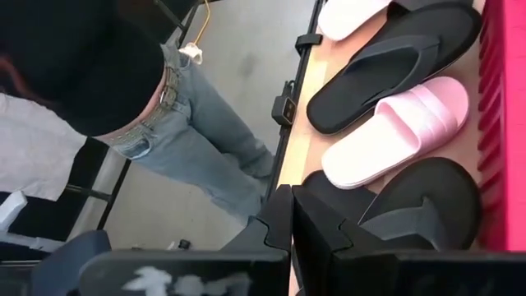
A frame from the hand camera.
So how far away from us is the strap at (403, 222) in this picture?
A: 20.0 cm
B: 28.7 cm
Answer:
B
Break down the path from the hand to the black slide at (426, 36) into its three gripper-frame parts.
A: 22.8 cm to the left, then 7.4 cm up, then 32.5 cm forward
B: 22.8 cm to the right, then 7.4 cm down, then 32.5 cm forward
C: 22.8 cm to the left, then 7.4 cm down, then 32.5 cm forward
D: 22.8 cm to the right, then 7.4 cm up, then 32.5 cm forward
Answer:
D
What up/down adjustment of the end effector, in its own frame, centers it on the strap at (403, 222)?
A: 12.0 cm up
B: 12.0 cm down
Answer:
B
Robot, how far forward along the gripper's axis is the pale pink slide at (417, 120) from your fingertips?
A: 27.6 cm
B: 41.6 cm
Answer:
A
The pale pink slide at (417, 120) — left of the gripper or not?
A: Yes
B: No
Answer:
B
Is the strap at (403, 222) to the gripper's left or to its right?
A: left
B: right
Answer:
B
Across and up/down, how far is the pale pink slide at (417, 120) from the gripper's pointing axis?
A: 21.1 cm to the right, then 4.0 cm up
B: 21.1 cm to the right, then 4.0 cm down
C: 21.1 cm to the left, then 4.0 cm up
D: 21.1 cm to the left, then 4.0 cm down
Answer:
B
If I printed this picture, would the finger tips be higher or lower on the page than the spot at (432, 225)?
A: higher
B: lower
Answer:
A
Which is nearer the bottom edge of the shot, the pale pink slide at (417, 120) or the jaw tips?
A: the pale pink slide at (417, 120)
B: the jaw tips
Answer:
B
